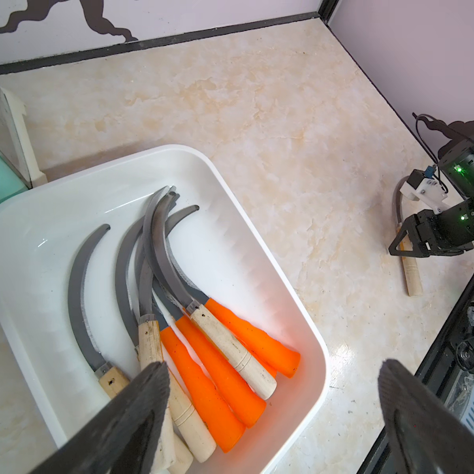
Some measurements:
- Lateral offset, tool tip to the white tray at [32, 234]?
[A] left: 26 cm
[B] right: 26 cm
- [A]
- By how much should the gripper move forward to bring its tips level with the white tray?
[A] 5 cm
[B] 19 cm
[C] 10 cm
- [B]
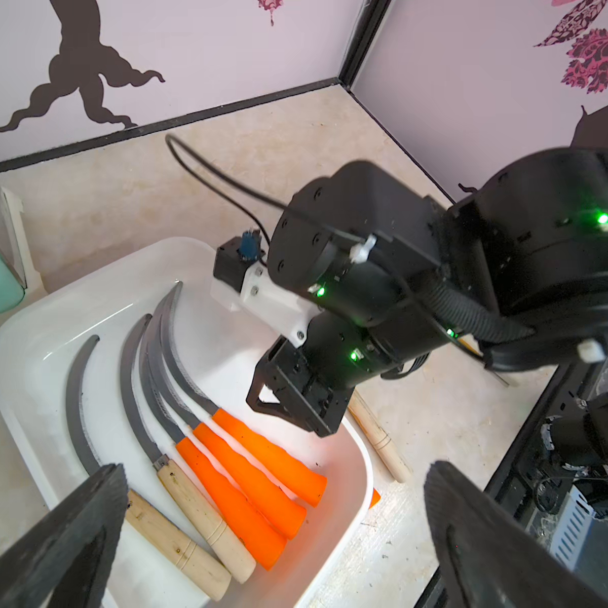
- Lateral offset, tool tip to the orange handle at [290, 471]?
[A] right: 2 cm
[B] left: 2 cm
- [A]
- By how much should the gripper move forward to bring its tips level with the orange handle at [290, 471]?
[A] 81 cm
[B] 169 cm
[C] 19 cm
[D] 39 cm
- [C]
